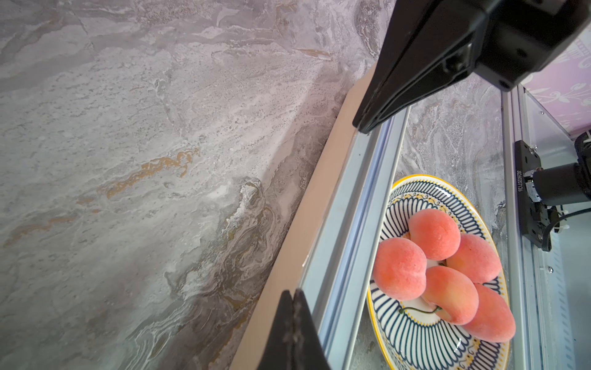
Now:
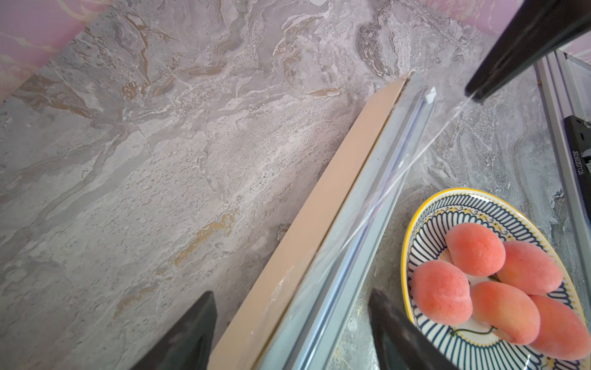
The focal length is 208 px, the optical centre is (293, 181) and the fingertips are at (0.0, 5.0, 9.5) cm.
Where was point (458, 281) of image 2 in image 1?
[418, 258]
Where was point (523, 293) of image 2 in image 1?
[468, 278]
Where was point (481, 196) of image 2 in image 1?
[445, 189]
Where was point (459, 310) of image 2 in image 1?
[415, 285]
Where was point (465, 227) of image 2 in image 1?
[429, 212]
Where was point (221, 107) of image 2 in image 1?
[196, 32]
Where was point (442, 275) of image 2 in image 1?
[404, 250]
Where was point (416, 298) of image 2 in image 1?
[376, 272]
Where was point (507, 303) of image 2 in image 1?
[454, 285]
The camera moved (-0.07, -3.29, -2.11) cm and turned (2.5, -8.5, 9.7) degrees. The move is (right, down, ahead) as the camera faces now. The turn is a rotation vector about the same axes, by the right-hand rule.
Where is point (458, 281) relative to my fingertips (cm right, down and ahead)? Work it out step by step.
Same point in image 1: (418, 258)
Lens distortion: small
With the camera's turn undone = (418, 258) rotated by (-2.5, 8.5, -9.7) degrees = (481, 250)
Parallax in y = 250 - 281 = -31 px
Pixels from centre = 250 - 181 = 69 px
Depth = (focal length * move down - pixels from centre * move ahead) / parallax = (208 * (-3.29) - 69 * (-2.11)) / (-31) = (-684.32 - (-145.59)) / (-31) = -538.73 / (-31) = 17.4 cm
Right of the camera: about 13.9 cm
Down from the camera: about 7.9 cm
Offset = (right, down, depth) - fingertips = (13.9, 7.9, 17.4) - (0.0, 5.0, 9.5) = (13.9, 2.9, 7.9) cm
Would the fingertips close on that exact spot? no
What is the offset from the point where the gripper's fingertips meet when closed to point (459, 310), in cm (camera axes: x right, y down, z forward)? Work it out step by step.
Same point in image 1: (415, 285)
Lens distortion: small
With the camera's turn undone = (415, 285) rotated by (-2.5, 8.5, -9.7) degrees = (484, 281)
Parallax in y = 281 - 310 = -29 px
Pixels from centre = 281 - 181 = 100 px
Depth = (focal length * move down - pixels from centre * move ahead) / parallax = (208 * (-3.29) - 100 * (-2.11)) / (-29) = (-684.32 - (-211)) / (-29) = -473.32 / (-29) = 16.3 cm
Right of the camera: about 13.1 cm
Down from the camera: about 9.5 cm
Offset = (right, down, depth) - fingertips = (13.1, 9.5, 16.3) - (0.0, 5.0, 9.5) = (13.1, 4.5, 6.8) cm
Would the fingertips close on that exact spot? no
